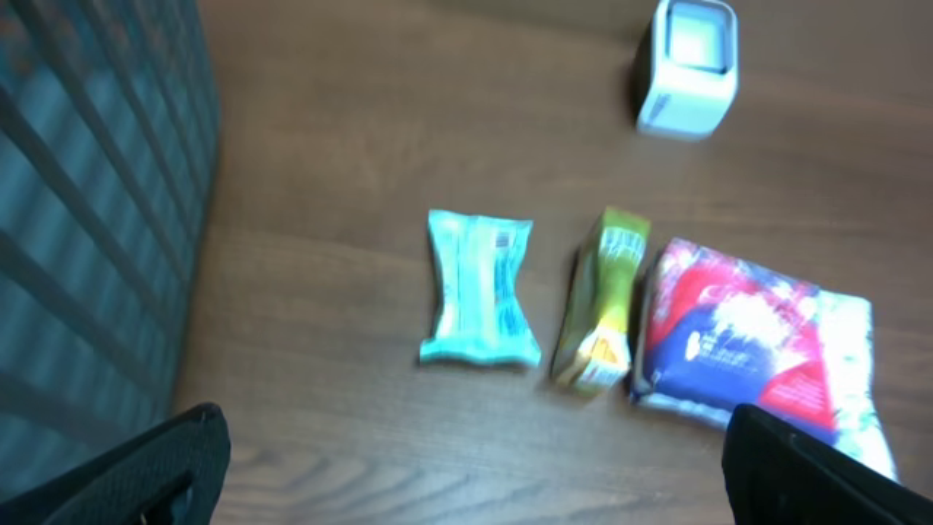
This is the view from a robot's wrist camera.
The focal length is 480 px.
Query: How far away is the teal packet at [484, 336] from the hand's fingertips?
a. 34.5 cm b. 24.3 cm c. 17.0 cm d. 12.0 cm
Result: b
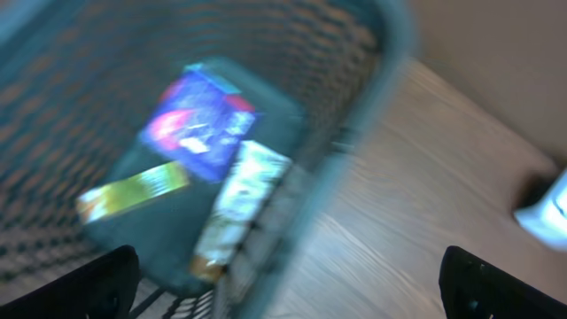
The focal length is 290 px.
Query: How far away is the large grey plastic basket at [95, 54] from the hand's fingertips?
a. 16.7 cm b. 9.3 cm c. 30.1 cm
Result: c
